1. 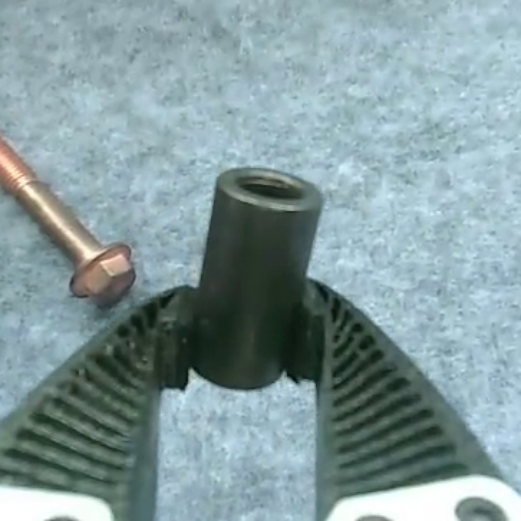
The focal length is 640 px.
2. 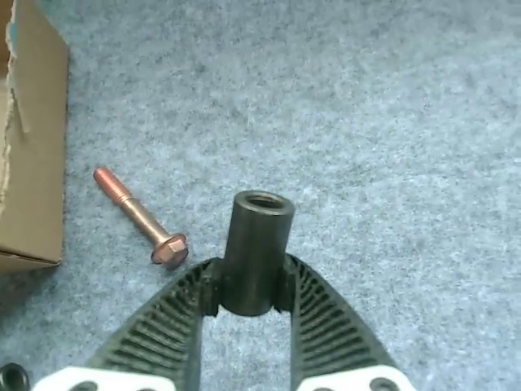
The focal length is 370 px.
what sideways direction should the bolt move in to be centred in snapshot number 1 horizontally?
right
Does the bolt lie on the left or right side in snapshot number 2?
left
